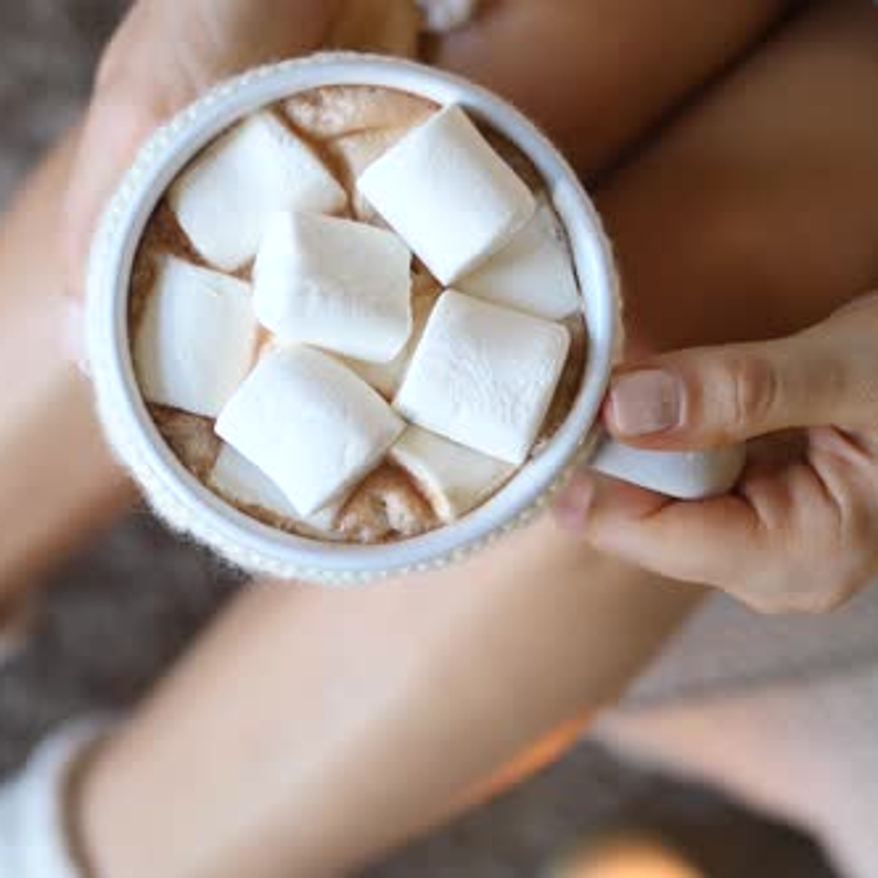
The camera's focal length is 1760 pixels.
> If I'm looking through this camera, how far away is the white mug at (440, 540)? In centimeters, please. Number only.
32.4
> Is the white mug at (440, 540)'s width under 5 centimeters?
No.
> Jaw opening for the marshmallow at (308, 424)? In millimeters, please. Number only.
25
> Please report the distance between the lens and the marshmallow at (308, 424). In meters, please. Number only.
0.314
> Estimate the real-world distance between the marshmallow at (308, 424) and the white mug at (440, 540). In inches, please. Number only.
1.3
